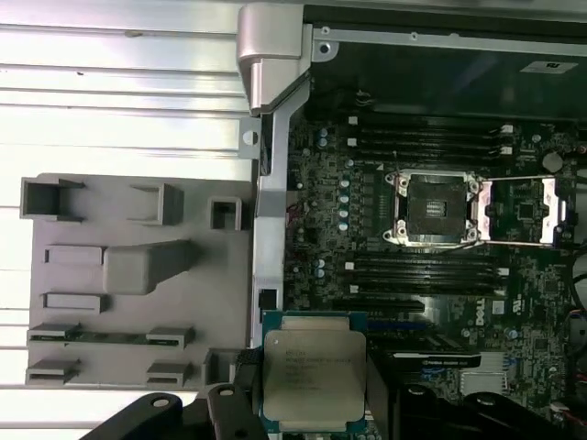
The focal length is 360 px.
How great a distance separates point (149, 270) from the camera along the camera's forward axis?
0.224 m

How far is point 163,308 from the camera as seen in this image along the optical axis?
1.174 feet

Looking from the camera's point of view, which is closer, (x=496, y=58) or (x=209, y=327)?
(x=496, y=58)

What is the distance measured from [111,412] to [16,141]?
0.286m

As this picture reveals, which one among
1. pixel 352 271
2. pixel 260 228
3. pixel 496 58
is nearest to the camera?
pixel 260 228

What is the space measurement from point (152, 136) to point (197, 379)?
24.6cm

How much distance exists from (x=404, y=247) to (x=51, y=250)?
0.340 meters

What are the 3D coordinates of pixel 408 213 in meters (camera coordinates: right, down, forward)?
(0.112, -0.011, 0.352)

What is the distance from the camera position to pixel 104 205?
0.355 meters

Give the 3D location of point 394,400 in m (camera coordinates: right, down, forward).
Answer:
(0.031, 0.055, 0.112)

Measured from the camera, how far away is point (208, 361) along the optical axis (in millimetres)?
341

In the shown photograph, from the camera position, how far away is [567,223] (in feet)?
1.183

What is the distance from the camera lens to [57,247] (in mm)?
343

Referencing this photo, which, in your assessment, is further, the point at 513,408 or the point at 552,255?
the point at 552,255

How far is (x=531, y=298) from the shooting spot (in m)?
0.359

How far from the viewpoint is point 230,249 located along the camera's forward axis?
36.0 centimetres

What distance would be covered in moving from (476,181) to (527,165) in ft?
0.194

